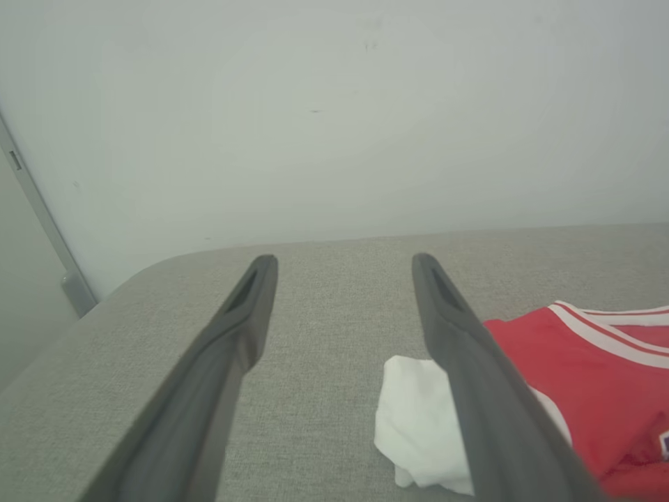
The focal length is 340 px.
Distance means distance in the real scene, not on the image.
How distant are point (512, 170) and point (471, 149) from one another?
0.09 m

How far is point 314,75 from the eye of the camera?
22.03 inches

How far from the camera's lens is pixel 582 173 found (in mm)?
576

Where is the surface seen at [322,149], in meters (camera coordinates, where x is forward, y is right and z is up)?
(0.618, -0.023, 0.185)

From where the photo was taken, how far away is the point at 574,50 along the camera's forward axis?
1.601ft

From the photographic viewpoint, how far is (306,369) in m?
0.28

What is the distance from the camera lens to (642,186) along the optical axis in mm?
571

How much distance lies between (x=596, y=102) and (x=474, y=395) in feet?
2.19

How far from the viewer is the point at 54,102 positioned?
0.64 meters

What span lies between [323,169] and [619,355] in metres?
0.52

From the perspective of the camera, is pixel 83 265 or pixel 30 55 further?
pixel 83 265

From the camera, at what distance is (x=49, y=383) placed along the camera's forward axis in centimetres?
32.8

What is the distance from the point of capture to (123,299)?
445 mm

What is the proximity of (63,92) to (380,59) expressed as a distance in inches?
22.81

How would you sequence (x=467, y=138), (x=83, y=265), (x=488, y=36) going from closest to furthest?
(x=488, y=36), (x=467, y=138), (x=83, y=265)

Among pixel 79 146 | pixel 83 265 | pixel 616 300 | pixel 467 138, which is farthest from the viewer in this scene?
pixel 83 265

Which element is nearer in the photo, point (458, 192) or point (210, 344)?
point (210, 344)

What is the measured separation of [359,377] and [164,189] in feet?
2.00

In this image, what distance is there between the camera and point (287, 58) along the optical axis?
0.55 meters

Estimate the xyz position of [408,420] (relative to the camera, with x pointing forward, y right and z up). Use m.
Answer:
(0.205, 0.045, -0.103)

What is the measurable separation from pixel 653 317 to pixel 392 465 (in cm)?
24.8

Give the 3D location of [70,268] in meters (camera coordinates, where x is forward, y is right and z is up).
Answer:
(0.813, -0.613, -0.041)

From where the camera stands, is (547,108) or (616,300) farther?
(547,108)
